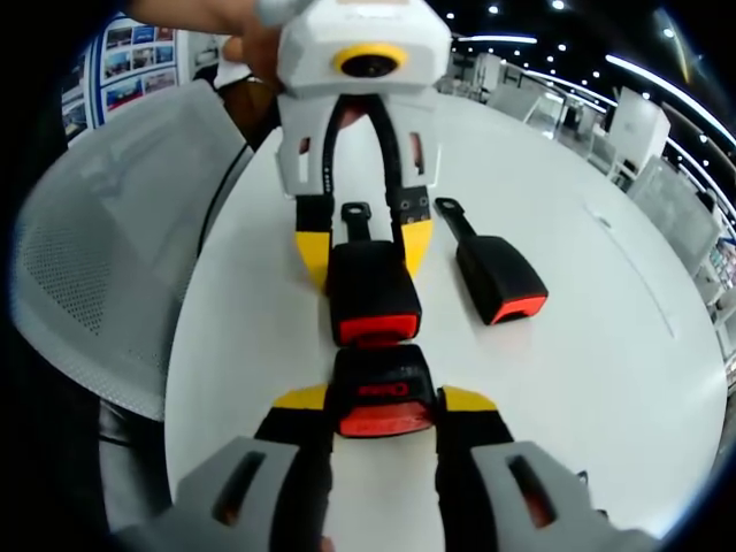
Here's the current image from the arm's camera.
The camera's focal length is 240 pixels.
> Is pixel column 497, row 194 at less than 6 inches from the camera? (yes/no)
No
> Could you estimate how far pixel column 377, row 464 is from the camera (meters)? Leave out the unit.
0.100
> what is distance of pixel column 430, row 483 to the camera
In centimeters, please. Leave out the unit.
9.2
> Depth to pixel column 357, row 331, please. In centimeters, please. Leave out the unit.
12.7
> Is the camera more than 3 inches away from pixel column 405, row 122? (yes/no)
Yes
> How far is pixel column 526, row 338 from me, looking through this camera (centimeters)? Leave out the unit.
15.0
